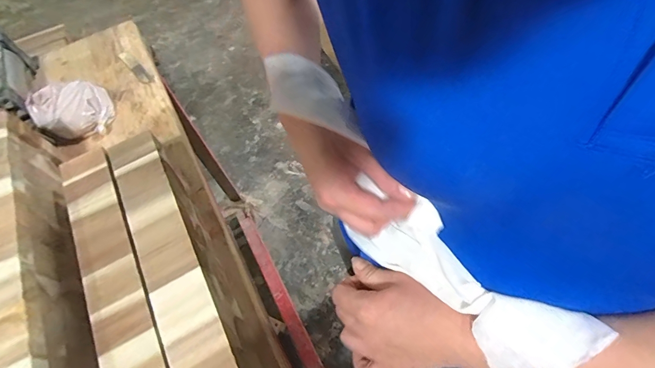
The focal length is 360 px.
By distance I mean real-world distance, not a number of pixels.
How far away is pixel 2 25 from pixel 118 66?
197.0 centimetres

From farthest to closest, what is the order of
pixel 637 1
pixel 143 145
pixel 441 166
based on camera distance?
pixel 143 145 → pixel 441 166 → pixel 637 1

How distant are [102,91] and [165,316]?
1.309 ft

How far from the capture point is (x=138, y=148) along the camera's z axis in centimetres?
41.6

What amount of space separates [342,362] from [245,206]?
595mm

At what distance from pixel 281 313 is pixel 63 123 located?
0.790 metres

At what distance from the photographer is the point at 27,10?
1979 mm

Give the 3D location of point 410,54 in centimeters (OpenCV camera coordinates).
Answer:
(3.9, -6.1, 17.0)

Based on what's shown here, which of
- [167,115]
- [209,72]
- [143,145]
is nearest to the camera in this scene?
[143,145]

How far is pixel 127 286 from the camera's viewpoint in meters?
0.338

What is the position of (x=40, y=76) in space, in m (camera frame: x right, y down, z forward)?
(-0.474, -0.178, 0.601)

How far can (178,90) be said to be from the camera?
1720 mm

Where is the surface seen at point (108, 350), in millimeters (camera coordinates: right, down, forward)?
(-187, 142, 311)

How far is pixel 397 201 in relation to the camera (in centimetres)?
27.9

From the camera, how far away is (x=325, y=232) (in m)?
1.312

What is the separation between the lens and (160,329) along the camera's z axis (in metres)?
0.315

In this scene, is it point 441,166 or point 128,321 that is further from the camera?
point 128,321

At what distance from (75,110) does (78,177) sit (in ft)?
0.575

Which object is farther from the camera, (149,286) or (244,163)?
(244,163)

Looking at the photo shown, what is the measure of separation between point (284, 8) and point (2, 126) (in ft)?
1.124

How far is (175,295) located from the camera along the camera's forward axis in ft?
1.084

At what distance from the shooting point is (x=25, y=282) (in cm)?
31.7

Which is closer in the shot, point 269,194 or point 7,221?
point 7,221
